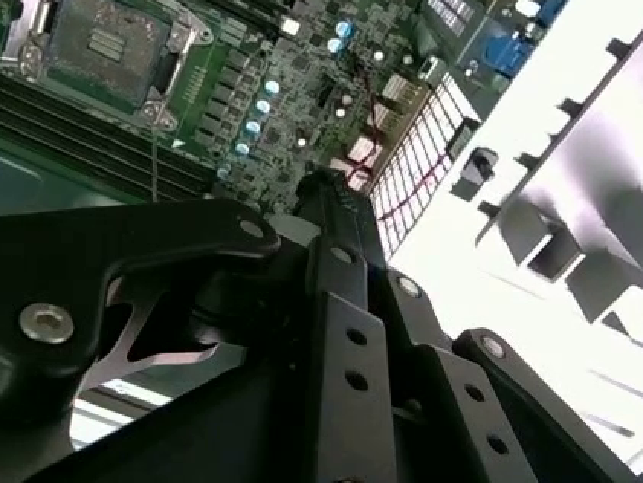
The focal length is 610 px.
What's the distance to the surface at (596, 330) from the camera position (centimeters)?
Seen from the camera, the surface at (596, 330) lies at a depth of 46.1 cm.
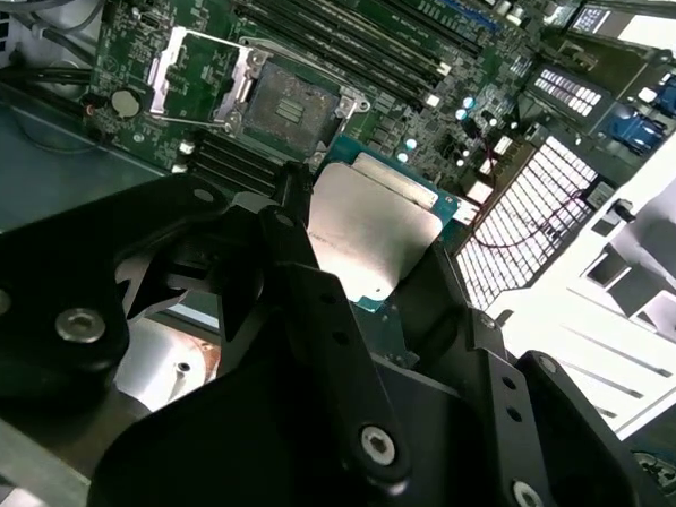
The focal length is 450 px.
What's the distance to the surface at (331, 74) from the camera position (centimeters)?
Seen from the camera, the surface at (331, 74) lies at a depth of 32.1 cm.
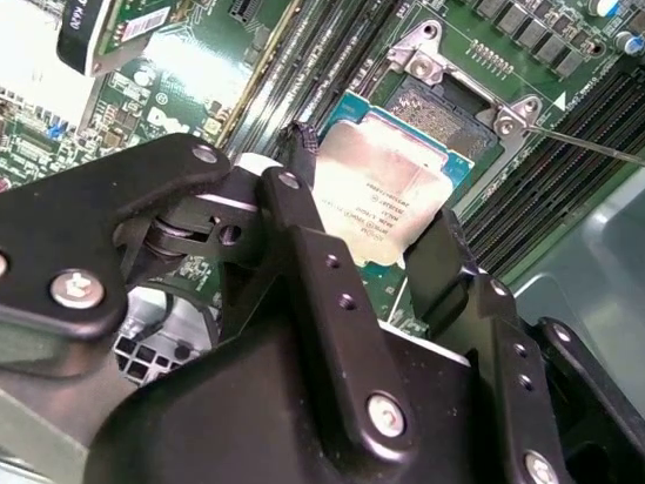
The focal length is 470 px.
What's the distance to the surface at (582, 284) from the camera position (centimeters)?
Seen from the camera, the surface at (582, 284) lies at a depth of 21.5 cm.
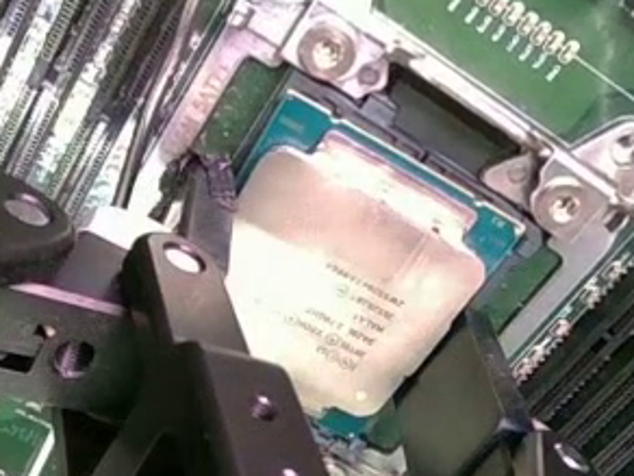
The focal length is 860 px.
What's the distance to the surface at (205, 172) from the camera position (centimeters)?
Seen from the camera, the surface at (205, 172) lies at a depth of 14.0 cm.
